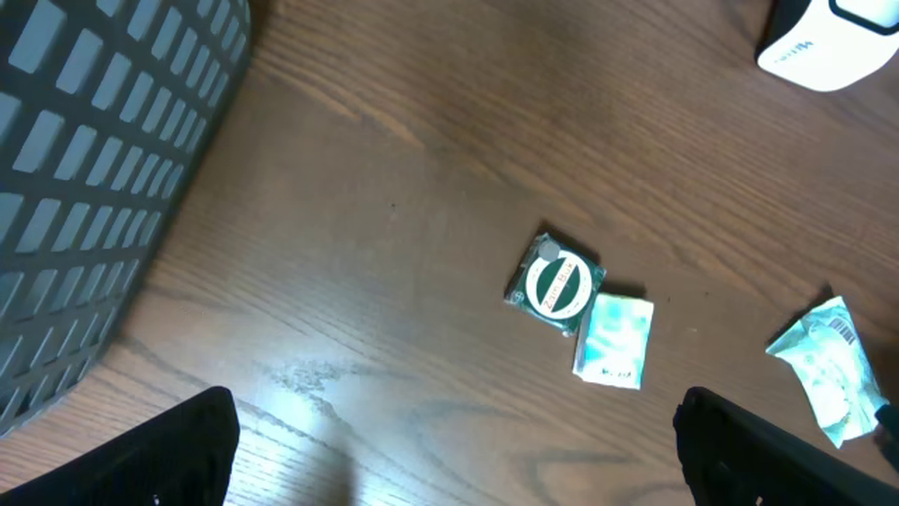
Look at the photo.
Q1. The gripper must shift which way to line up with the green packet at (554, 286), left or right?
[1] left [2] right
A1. 2

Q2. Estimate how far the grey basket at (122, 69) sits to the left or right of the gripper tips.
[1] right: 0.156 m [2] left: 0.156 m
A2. 2

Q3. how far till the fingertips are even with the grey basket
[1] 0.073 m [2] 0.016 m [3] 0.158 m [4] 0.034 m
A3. 3

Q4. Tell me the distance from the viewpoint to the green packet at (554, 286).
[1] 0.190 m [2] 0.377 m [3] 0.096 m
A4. 2

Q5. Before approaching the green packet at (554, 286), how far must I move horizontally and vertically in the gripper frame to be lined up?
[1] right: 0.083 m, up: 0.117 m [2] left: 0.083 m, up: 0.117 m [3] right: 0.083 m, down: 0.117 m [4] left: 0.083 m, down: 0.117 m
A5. 3

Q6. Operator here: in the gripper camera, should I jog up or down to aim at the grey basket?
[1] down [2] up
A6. 2

